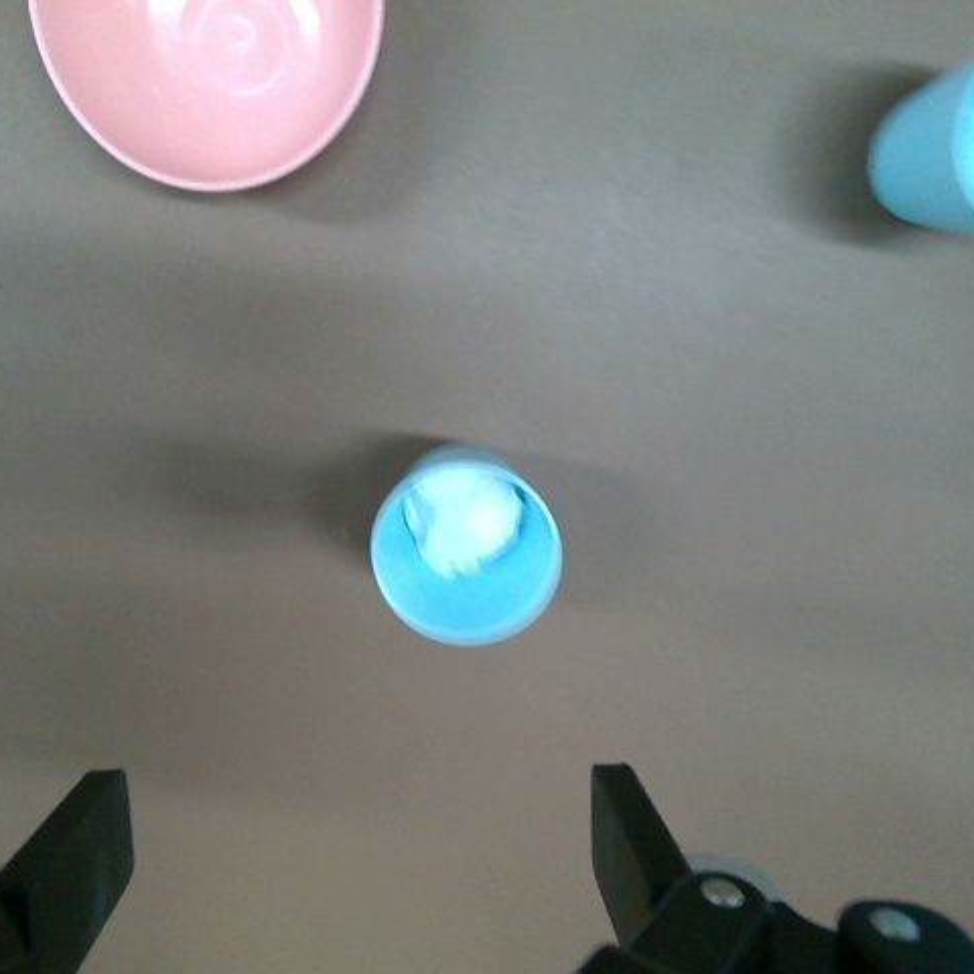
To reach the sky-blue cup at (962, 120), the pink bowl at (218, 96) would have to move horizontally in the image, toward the right.
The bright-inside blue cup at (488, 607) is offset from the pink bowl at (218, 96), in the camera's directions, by 11.7 cm right, 22.1 cm down and 2.5 cm forward.
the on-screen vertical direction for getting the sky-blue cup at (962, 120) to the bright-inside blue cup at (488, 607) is down
